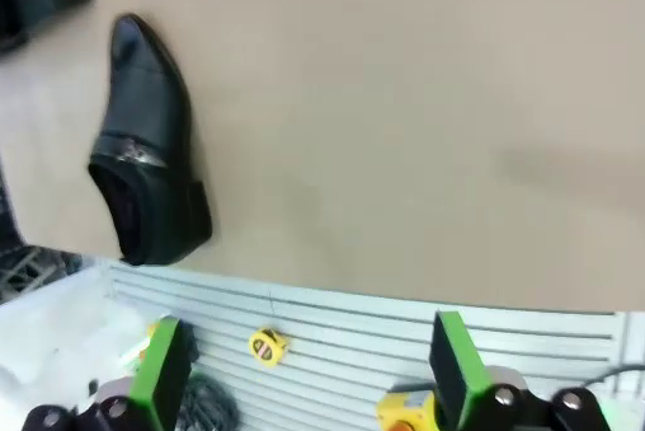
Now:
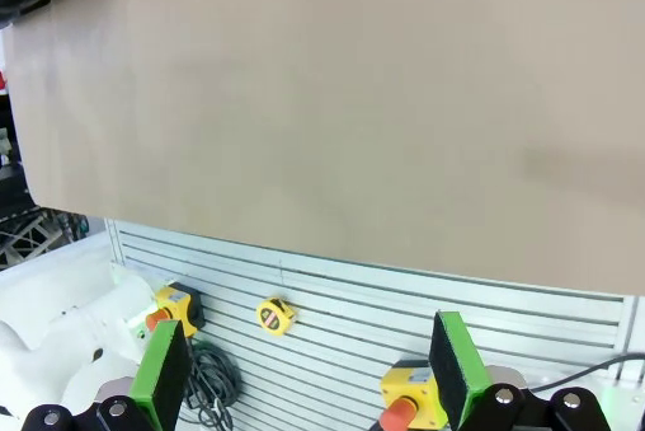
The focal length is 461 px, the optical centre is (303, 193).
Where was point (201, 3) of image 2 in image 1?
[175, 38]
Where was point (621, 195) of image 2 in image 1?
[606, 213]
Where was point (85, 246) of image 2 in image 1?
[78, 280]
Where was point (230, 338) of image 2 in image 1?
[225, 370]
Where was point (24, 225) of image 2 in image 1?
[18, 261]
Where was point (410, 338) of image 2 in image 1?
[405, 363]
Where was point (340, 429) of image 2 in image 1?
out of view
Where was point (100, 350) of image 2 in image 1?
[95, 380]
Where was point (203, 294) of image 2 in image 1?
[196, 327]
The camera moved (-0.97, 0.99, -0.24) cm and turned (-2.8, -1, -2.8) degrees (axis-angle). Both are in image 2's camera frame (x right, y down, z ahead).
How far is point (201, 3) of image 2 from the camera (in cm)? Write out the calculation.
Match in image 1: (175, 38)
Lens distortion: too large to triangulate
Estimated depth: about 45.3 cm
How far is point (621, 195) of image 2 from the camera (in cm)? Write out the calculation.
Match in image 1: (606, 213)
Lens distortion: too large to triangulate
Estimated depth: about 27.2 cm
